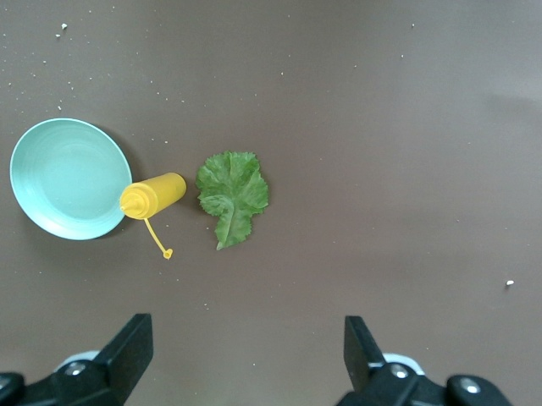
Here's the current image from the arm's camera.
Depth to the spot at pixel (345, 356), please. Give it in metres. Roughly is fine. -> approximately 0.15 m
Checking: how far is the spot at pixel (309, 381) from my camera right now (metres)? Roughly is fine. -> approximately 0.63 m
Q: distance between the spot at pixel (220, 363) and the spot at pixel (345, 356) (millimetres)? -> approximately 546 mm
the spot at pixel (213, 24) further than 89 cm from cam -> no
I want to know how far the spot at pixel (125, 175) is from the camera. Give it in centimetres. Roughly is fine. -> approximately 54 cm
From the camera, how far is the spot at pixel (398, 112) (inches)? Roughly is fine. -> approximately 20 in
